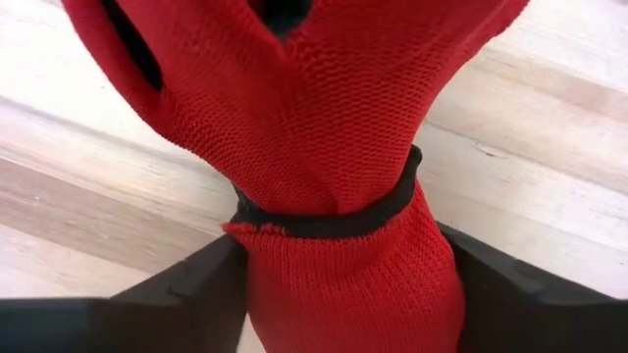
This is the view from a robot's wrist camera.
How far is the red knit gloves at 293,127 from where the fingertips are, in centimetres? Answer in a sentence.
The distance from the fingertips to the red knit gloves at 293,127 is 5.3 centimetres.
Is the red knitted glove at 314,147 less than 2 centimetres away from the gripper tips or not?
no
